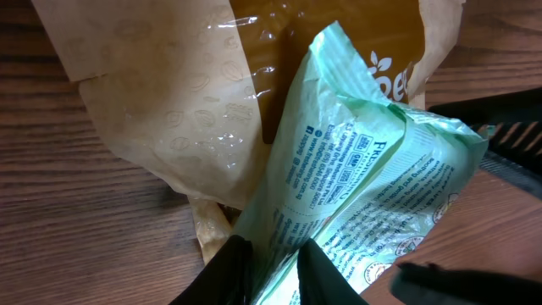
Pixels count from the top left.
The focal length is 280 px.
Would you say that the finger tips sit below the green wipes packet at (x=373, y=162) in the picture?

Yes.

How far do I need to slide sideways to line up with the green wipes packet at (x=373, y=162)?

2.9 cm right to line up with the green wipes packet at (x=373, y=162).

